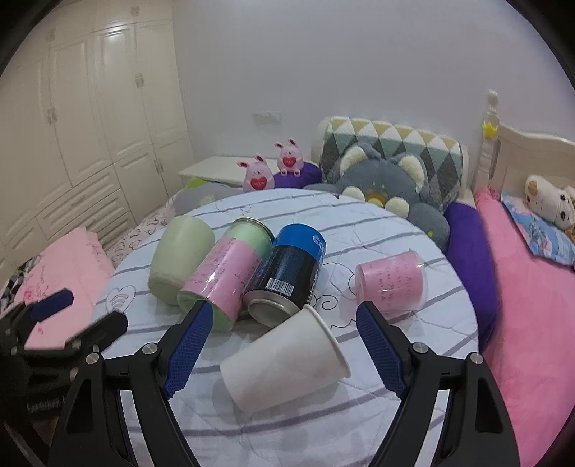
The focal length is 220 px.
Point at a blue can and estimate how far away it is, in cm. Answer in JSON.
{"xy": [282, 284], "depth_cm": 19.8}
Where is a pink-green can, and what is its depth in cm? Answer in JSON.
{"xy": [222, 276], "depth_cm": 21.1}
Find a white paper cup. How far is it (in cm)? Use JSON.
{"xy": [298, 359], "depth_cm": 13.9}
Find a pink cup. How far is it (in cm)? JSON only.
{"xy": [394, 282], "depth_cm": 19.6}
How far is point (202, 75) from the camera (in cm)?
127.2
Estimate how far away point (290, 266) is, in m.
0.216
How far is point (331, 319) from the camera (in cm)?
22.6
